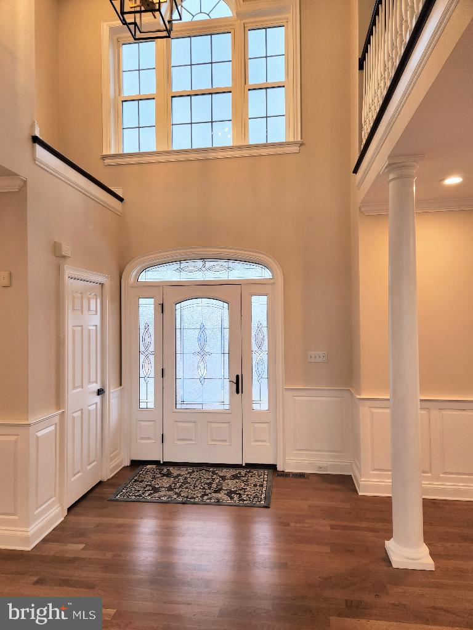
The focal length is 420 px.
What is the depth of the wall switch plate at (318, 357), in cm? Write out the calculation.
Edges: (307, 357), (327, 357)
Physical size ≈ 21.4 cm
Size in the image = 327 − 307 = 20 px
Depth = focal length × physical size ÷ size in the image = 420 × 21.4 ÷ 20 = 449.4 cm
